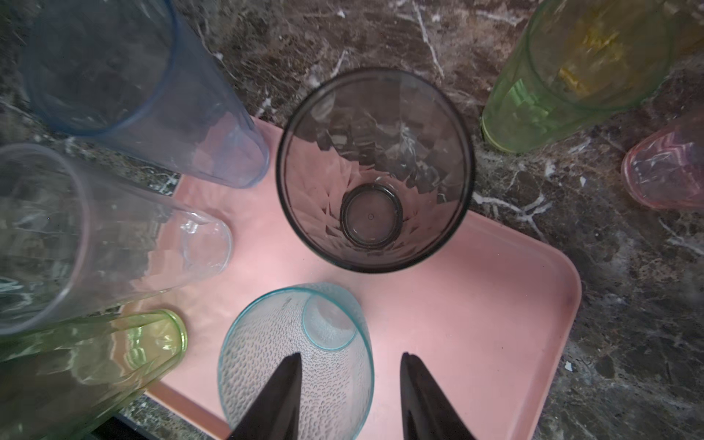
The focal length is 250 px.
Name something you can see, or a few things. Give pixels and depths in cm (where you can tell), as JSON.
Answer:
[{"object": "tray", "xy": [475, 305], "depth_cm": 22.6}, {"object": "frosted blue-grey tumbler", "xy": [263, 343]}]

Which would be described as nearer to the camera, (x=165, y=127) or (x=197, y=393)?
(x=165, y=127)

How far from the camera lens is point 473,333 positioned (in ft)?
0.736

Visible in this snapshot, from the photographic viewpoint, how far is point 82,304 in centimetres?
12.2

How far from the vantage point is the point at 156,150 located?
0.139m

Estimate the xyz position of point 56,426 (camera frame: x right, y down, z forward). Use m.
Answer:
(-0.167, 0.106, 0.140)

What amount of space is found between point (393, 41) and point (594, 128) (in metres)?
0.211

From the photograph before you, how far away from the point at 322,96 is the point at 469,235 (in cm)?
18.5

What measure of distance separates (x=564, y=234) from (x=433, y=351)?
0.521 ft

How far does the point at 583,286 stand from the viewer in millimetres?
224

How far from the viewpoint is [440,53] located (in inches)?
10.05

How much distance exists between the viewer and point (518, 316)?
8.75 inches

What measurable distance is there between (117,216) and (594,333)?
1.187ft

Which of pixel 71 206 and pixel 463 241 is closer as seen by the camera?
pixel 71 206

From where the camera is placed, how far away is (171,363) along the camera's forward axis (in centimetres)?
22.9

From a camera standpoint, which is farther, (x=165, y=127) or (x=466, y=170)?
(x=165, y=127)

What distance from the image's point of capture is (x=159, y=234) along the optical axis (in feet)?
0.508

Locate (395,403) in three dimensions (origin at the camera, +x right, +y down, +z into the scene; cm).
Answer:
(4.2, 14.9, 22.4)
